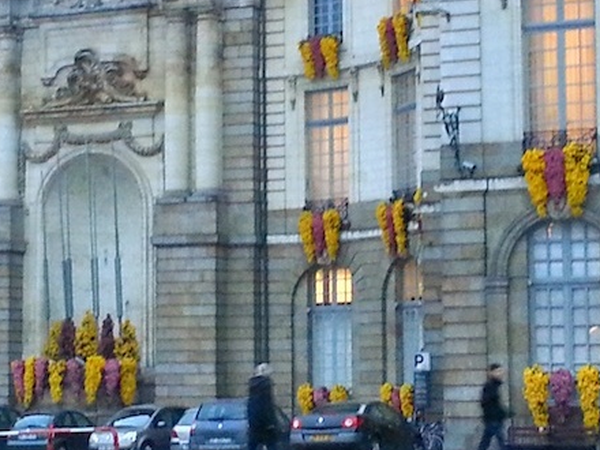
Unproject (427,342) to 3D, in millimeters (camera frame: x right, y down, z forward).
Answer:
(2630, 2433, 43296)

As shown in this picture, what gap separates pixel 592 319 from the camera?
38317 millimetres

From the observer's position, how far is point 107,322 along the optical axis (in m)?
53.0

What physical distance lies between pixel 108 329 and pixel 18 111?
19.9 ft

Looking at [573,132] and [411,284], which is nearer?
[573,132]

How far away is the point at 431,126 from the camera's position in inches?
1653

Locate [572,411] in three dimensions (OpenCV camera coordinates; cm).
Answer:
(493, 338, 3811)

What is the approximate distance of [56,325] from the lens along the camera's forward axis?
175 ft

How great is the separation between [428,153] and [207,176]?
9962 mm

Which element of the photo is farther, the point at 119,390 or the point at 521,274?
the point at 119,390

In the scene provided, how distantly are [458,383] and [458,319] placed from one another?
118cm

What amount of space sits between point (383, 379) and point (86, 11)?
12577mm

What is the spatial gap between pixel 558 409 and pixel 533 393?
0.53 metres

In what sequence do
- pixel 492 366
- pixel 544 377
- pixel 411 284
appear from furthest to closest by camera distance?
pixel 411 284 → pixel 544 377 → pixel 492 366

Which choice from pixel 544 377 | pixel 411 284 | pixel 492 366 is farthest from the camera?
pixel 411 284

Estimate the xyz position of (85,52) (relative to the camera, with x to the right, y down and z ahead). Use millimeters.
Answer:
(-5416, -4350, 52795)

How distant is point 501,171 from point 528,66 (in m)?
2.03

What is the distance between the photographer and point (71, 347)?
53188mm

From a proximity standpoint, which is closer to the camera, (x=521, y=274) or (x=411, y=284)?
(x=521, y=274)

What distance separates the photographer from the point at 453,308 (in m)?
38.8

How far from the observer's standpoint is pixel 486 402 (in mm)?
31517

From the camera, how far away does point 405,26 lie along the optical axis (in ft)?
153

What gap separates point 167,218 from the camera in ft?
167
